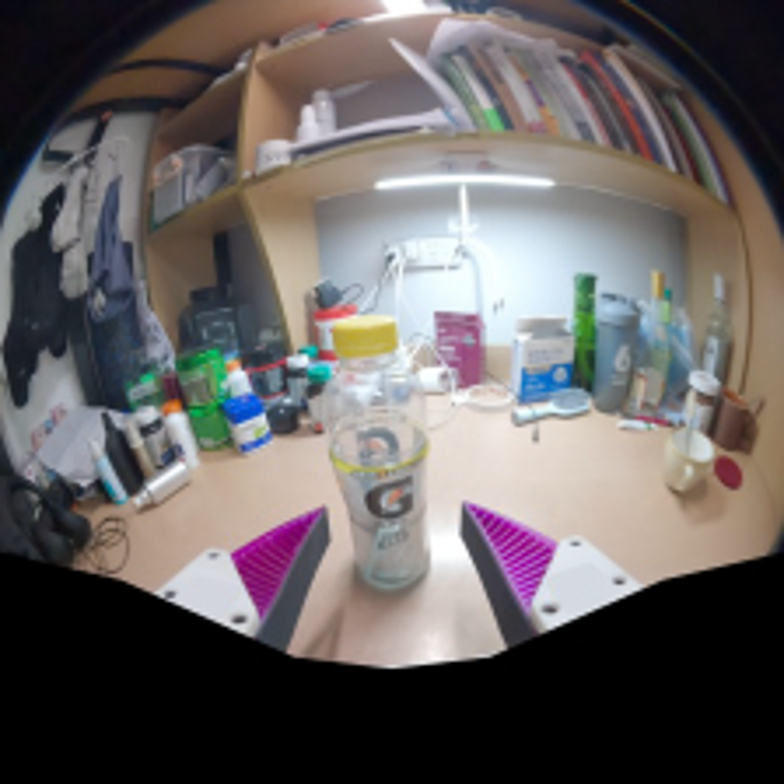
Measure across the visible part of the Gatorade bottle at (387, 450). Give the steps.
Physical size ≈ 5.8 cm
Edge pixels: (334, 459), (424, 445)
Apparent size = √((424 - 334)² + (459 - 445)²) = 91 px
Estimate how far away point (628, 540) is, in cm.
22.6
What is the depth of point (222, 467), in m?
0.437
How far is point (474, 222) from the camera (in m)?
0.666
